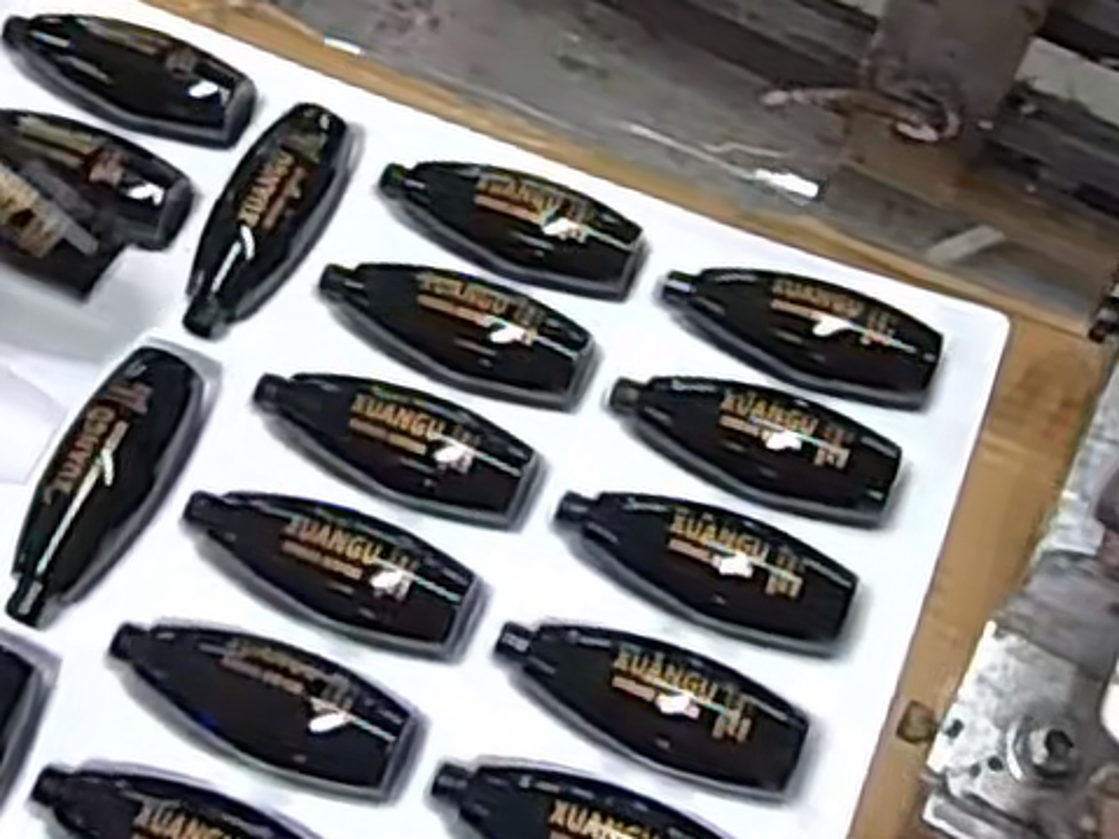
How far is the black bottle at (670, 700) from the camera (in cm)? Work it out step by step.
Opposite edges: (499, 635), (803, 761)
Physical size ≈ 10.4 cm
Size in pixels = √((803 - 499)² + (761 - 635)²) = 329 px
Focal length ≈ 1510 px
Depth = focal length · physical size / size in pixels = 1510 · 10.4 / 329 = 47.7 cm
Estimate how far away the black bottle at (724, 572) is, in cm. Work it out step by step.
Opposite edges: (556, 506), (850, 620)
Physical size ≈ 10.4 cm
Size in pixels = √((850 - 556)² + (620 - 506)²) = 315 px
Depth = focal length · physical size / size in pixels = 1510 · 10.4 / 315 = 49.9 cm
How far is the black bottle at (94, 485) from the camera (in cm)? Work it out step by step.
Opposite edges: (184, 354), (14, 620)
Physical size ≈ 10.6 cm
Size in pixels = √((184 - 14)² + (620 - 354)²) = 316 px
Depth = focal length · physical size / size in pixels = 1510 · 10.6 / 316 = 50.7 cm
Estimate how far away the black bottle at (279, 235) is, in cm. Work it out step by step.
Opposite edges: (331, 110), (198, 336)
Physical size ≈ 9.6 cm
Size in pixels = √((331 - 198)² + (336 - 110)²) = 262 px
Depth = focal length · physical size / size in pixels = 1510 · 9.6 / 262 = 55.3 cm
